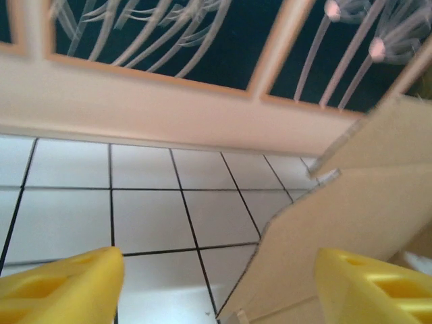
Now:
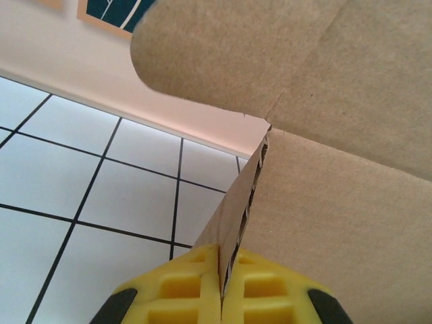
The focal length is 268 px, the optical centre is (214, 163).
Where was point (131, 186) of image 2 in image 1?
[146, 209]
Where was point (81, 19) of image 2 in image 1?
[48, 59]
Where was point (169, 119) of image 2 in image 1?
[152, 133]
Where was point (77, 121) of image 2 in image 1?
[73, 160]
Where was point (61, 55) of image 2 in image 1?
[34, 98]
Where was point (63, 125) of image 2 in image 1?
[62, 167]
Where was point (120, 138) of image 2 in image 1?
[117, 165]
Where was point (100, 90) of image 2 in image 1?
[80, 122]
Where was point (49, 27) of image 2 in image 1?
[16, 73]
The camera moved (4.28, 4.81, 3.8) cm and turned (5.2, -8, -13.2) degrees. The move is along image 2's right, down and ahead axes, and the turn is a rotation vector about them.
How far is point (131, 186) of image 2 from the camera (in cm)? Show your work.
In image 1: (146, 209)
Lens distortion: small
With the camera's turn undone = (146, 209) rotated by (-5.2, 8, 13.2) degrees = (172, 220)
Disparity in x = 172 - 131 = 41 px
Pixels from centre = 172 - 214 = -42 px
Depth = (focal length * move right - pixels from centre * move ahead) / disparity = (268 * 4.28 - (-42) * 3.8) / 41 = (1147.04 - (-159.6)) / 41 = 1306.64 / 41 = 31.9 cm
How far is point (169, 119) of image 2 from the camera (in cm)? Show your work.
In image 1: (152, 133)
Lens distortion: small
With the camera's turn undone = (152, 133) rotated by (-5.2, 8, 13.2) degrees = (196, 149)
Disparity in y = 149 - 119 = 30 px
Pixels from centre = 149 - 163 = -14 px
Depth = (focal length * move down - pixels from centre * move ahead) / disparity = (268 * 4.81 - (-14) * 3.8) / 30 = (1289.08 - (-53.2)) / 30 = 1342.28 / 30 = 44.7 cm
